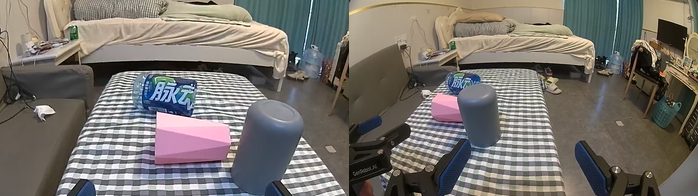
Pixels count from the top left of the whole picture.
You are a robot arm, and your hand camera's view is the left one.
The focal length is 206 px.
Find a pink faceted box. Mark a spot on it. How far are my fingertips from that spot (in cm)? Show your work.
Where the fingertips would meet: at (179, 176), depth ≈ 13.1 cm
Pink faceted box: at (191, 140), depth ≈ 24.8 cm
Ahead = object depth - fingertip depth = 24.8 - 13.1 = 11.7 cm
Right of the fingertips ≈ 1.4 cm
Down from the fingertips ≈ -1.4 cm
Straight-line distance = sqrt(ahead^2 + right^2 + down^2) = sqrt(11.7^2 + 1.4^2 + (-1.4)^2) = 11.9 cm
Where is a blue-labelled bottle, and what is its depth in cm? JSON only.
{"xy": [167, 94], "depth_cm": 35.1}
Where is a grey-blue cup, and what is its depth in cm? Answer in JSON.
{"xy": [267, 146], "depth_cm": 19.8}
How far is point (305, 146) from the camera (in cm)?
31.9
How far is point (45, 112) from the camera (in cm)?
70.1
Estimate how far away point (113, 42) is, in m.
1.508
